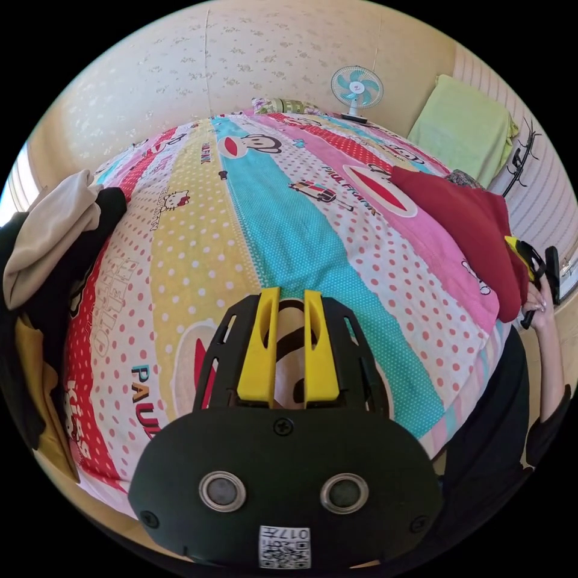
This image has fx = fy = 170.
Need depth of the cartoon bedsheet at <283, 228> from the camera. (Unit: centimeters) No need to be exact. 21
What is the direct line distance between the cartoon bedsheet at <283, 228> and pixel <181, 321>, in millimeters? 159
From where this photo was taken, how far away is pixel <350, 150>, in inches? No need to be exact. 16
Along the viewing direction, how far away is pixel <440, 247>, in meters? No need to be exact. 0.23
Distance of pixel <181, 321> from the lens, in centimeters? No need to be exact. 14
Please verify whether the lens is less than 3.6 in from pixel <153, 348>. No.
